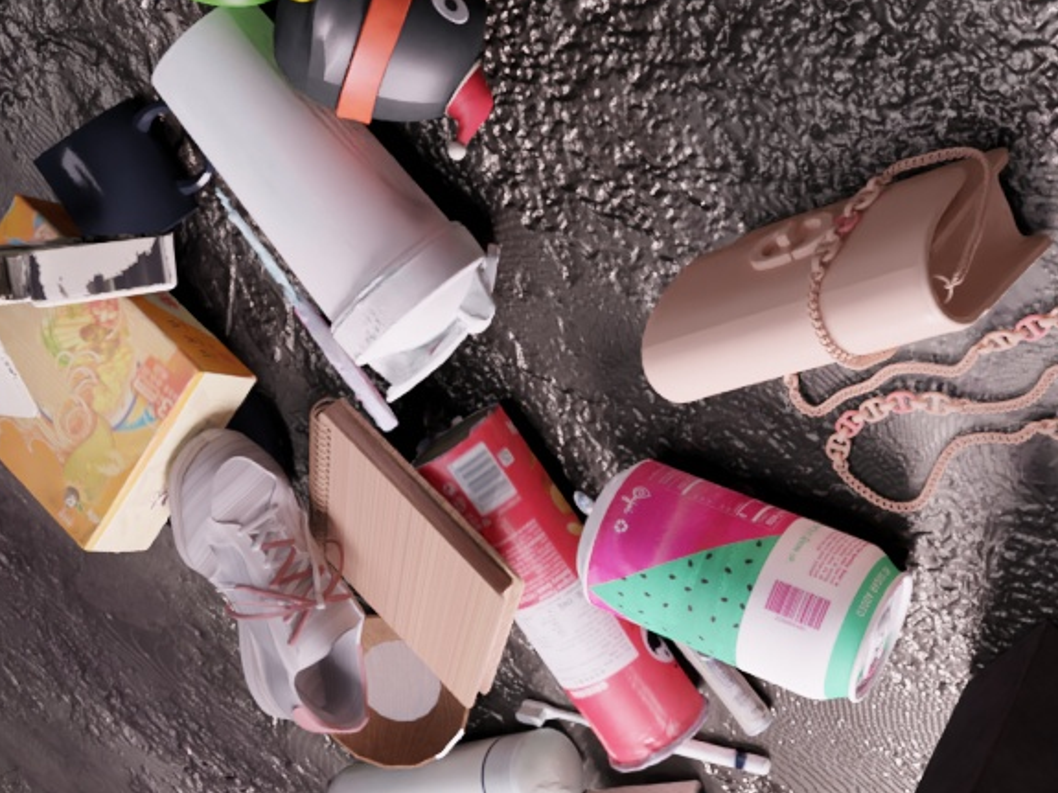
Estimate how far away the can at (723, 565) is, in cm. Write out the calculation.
Edge pixels: (588, 514), (895, 645)
Real span across the view ~ 18.2 cm
Span in the image = sqrt((895 - 588)**2 + (645 - 514)**2) = 334 px
Focal length ~ 1690 px
Distance = focal length * real span / span in the image = 1690 * 18.2 / 334 = 92.1 cm
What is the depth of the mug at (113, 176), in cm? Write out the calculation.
Edge pixels: (50, 190), (167, 109)
Real span across the view ~ 8.7 cm
Span in the image = sqrt((167 - 50)**2 + (190 - 109)**2) = 142 px
Distance = focal length * real span / span in the image = 1690 * 8.7 / 142 = 103.5 cm
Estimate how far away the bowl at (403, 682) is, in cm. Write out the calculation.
Edge pixels: (391, 628), (356, 759)
Real span across the view ~ 9.6 cm
Span in the image = sqrt((391 - 356)**2 + (759 - 628)**2) = 136 px
Distance = focal length * real span / span in the image = 1690 * 9.6 / 136 = 119.3 cm
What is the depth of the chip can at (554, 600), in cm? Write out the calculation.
Edge pixels: (451, 428), (672, 753)
Real span across the view ~ 23.9 cm
Span in the image = sqrt((672 - 451)**2 + (753 - 428)**2) = 393 px
Distance = focal length * real span / span in the image = 1690 * 23.9 / 393 = 102.8 cm
